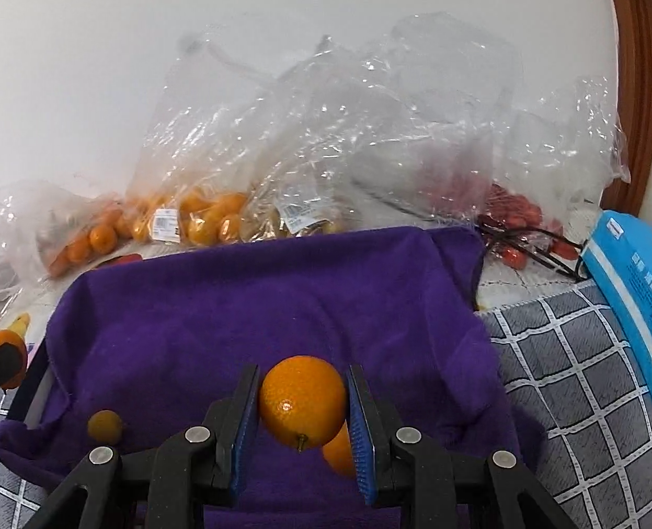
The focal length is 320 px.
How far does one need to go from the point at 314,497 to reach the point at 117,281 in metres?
0.250

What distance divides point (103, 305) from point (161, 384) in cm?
12.2

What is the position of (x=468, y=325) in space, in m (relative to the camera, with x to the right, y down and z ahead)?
(0.080, 0.033, 0.166)

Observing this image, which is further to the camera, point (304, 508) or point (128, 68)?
point (128, 68)

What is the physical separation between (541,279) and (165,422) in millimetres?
309

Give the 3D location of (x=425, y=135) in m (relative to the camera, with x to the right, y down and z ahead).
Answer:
(0.075, -0.097, 0.221)

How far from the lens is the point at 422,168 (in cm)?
24.5

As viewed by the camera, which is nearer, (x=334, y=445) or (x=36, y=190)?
(x=334, y=445)

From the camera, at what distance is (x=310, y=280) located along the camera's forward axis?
0.255 m

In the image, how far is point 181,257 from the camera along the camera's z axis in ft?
0.847

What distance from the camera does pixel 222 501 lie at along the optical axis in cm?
5.8

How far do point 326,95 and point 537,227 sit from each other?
0.228 meters

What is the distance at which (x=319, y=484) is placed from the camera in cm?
13.6

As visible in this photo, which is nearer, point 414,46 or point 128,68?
point 414,46

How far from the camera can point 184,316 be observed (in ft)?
0.799

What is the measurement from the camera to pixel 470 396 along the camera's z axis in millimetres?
141

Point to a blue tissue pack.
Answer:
[648,302]

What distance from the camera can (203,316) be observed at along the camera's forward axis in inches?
9.49
